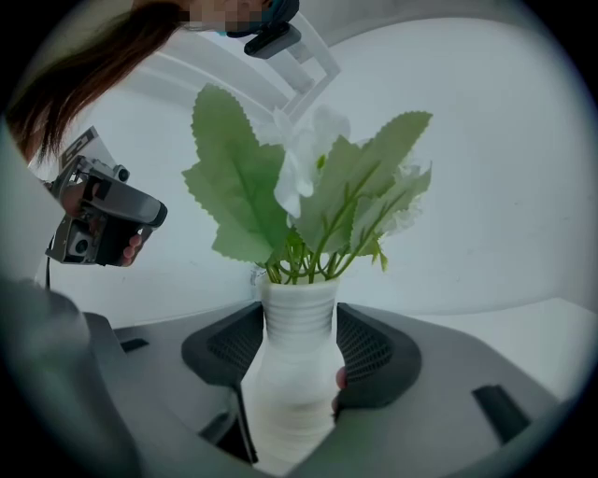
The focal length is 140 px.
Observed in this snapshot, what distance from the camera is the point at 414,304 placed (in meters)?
0.329

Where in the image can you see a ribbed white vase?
(297, 373)

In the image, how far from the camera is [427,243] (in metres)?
0.325

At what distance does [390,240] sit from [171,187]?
759 millimetres

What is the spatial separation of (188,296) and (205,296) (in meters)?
0.062

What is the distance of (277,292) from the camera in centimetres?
7.9

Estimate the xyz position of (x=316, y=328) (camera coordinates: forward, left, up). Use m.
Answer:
(0.080, -0.010, -0.058)

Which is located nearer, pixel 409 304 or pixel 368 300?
pixel 409 304

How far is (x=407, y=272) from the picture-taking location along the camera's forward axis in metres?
0.354

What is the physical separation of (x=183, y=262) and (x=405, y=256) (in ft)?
2.359

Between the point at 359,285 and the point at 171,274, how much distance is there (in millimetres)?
637

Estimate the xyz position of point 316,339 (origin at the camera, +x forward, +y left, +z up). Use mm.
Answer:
(80, -11, -68)

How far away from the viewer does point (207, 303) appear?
1.470 ft

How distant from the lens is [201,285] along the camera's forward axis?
44.1 cm

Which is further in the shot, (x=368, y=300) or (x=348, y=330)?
(x=368, y=300)

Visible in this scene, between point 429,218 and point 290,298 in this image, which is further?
point 429,218

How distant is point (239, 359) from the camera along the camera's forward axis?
6.1cm

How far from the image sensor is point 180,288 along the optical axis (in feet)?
1.258
